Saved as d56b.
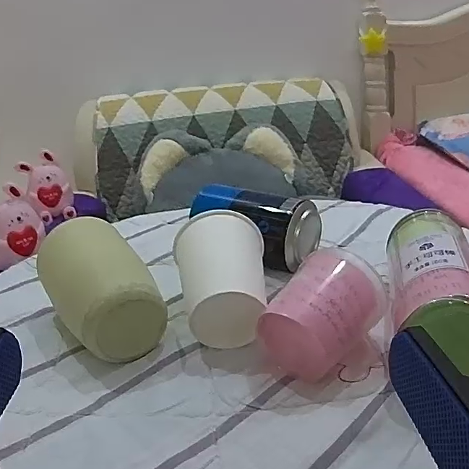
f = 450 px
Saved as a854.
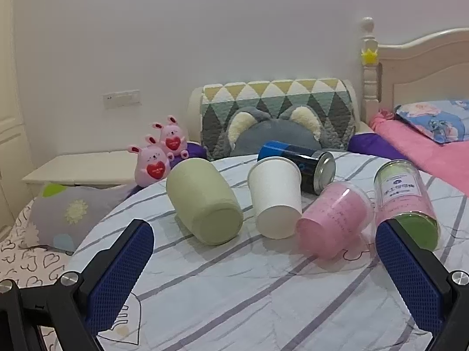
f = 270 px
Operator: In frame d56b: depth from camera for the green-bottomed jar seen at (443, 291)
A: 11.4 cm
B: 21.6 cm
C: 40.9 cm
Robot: B
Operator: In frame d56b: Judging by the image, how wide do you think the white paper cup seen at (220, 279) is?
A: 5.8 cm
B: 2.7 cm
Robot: A
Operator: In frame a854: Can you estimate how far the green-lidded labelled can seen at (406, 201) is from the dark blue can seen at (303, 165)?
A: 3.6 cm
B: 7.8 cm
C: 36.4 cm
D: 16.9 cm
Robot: D
